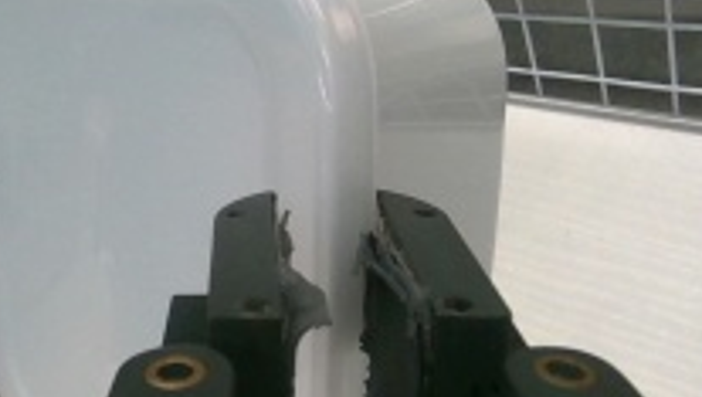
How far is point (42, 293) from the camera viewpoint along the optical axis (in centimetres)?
17.3

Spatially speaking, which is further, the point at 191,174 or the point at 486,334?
the point at 191,174

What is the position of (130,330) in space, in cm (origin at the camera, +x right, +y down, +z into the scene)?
(-5.1, 3.0, 16.4)

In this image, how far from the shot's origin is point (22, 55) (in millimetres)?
160

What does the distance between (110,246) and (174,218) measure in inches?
0.91

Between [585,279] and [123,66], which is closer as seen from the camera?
[123,66]

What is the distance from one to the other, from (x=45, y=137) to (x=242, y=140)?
0.066 meters

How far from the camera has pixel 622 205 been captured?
0.251 meters

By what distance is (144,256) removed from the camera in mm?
156

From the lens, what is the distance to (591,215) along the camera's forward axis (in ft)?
0.825

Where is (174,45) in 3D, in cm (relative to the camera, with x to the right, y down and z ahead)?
(-3.1, -2.7, 12.7)

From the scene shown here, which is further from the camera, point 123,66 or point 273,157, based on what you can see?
point 123,66

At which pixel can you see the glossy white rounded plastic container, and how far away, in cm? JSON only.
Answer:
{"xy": [191, 127], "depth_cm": 13.2}

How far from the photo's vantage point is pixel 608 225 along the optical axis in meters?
0.247

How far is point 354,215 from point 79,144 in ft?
0.268

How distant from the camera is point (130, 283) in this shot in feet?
0.524

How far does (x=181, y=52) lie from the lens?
0.414ft

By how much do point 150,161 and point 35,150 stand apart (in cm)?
3.9
